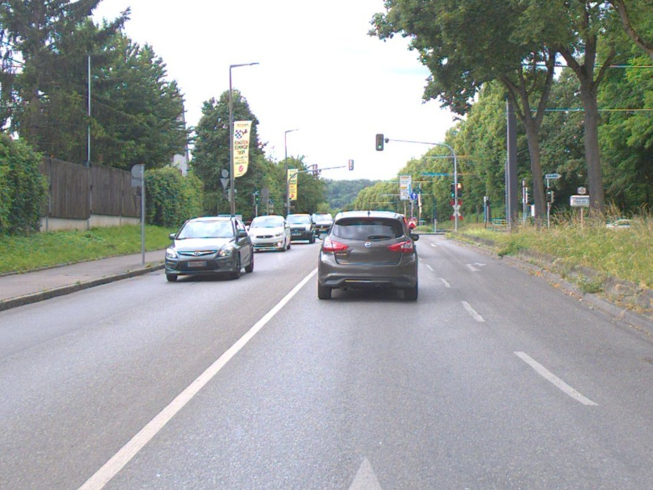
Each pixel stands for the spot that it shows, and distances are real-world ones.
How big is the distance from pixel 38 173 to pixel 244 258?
37.8 feet

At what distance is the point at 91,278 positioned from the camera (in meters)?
24.1

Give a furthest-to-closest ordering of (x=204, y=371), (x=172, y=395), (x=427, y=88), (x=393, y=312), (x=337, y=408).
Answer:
(x=427, y=88) → (x=393, y=312) → (x=204, y=371) → (x=172, y=395) → (x=337, y=408)

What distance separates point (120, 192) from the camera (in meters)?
44.8

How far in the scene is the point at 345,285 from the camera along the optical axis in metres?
16.2

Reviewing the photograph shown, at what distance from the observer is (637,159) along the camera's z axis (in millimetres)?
59087

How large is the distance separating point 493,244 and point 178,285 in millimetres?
20763

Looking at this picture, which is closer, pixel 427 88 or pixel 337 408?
pixel 337 408

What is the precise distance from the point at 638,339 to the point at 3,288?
13.5 metres

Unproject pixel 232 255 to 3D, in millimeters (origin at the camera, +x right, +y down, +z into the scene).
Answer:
(-2319, 236, 24171)

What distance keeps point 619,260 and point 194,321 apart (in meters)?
8.76

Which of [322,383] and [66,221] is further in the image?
[66,221]

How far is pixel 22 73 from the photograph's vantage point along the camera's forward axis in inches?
1699

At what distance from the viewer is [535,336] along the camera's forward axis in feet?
39.7

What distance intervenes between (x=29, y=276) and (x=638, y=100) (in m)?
43.5

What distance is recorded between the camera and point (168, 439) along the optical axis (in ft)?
22.2

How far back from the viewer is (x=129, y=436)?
6794mm

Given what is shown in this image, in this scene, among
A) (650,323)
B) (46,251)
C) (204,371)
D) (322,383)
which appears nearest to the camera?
(322,383)

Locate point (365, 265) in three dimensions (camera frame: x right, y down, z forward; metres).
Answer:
(0.64, 0.32, 16.24)

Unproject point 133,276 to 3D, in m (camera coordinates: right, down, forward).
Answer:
(-5.22, 0.79, 26.86)

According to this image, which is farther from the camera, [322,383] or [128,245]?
[128,245]

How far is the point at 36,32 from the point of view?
4173 centimetres

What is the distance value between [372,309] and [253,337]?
3702 millimetres
